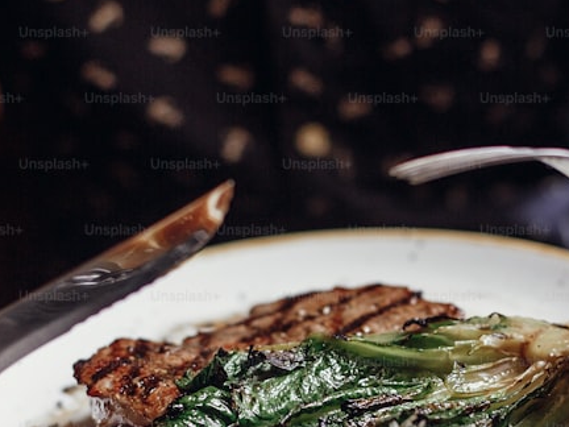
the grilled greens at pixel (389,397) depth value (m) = 0.537
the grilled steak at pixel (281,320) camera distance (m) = 0.594
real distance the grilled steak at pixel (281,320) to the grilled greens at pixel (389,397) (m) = 0.074
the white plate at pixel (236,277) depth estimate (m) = 0.652
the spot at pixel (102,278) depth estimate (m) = 0.513
